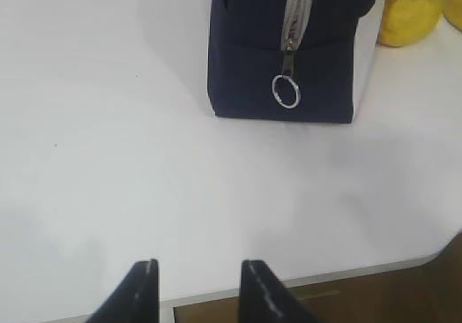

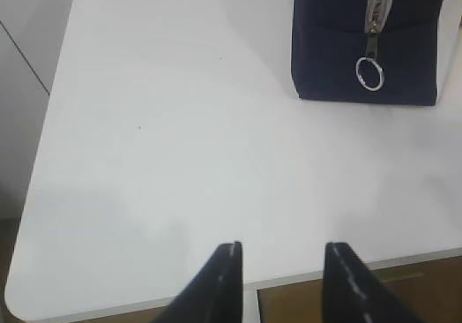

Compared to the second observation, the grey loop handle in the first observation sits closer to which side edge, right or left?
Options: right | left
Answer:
left
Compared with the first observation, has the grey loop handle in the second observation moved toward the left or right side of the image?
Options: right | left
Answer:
right
